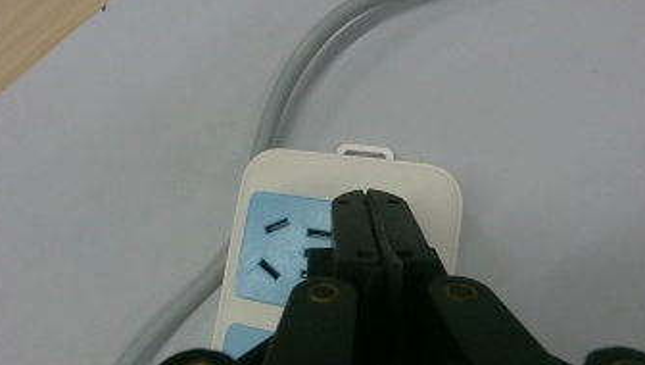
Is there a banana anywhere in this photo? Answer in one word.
No
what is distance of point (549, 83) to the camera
5.8 inches.
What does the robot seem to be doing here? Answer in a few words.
Reaching over a power strip
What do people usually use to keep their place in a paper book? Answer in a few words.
A bookmark
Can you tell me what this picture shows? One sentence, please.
A black robot gripper hovers over a white power strip with pale blue socket panels, with a grey cable lying on a light grey surface.
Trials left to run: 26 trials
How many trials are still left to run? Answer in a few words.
26 trials
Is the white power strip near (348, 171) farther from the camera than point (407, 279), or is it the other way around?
The white power strip near (348, 171).
